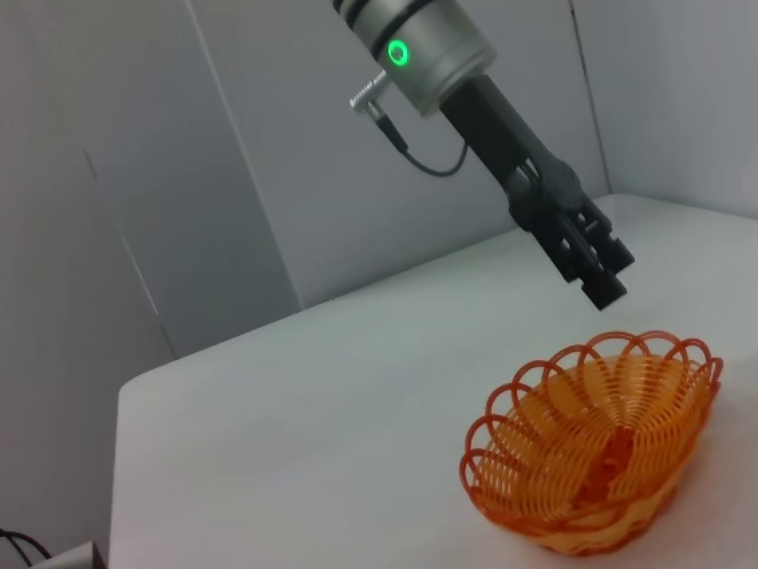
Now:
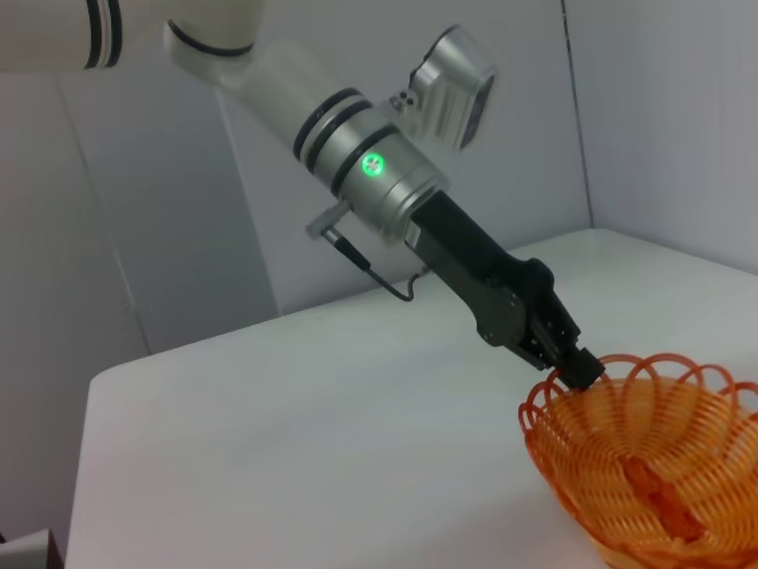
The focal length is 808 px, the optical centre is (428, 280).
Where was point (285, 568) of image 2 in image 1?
[329, 558]
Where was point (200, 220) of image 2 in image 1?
[214, 222]
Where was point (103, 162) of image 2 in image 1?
[113, 172]
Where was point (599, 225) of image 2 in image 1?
[617, 190]
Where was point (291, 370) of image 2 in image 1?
[317, 361]
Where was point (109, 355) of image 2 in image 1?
[136, 364]
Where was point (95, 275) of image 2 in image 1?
[116, 286]
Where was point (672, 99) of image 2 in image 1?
[682, 52]
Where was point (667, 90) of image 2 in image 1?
[676, 43]
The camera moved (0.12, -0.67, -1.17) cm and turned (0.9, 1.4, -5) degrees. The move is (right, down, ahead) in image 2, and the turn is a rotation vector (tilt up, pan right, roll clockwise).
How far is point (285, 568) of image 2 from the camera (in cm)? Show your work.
Match in image 1: (329, 558)
Lens distortion: small
Corrected for the turn = (329, 558) rotated by (-0.9, -1.4, 5) degrees = (284, 563)
Shift in y = 563 - 568 = -5 px, too small to triangulate
Depth: about 45.1 cm
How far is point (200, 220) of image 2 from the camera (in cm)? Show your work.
Match in image 1: (214, 222)
Lens distortion: small
Corrected for the turn = (214, 222) rotated by (-0.9, -1.4, 5) degrees = (198, 215)
Shift in y = 215 - 220 = -5 px, too small to triangulate
Depth: about 122.1 cm
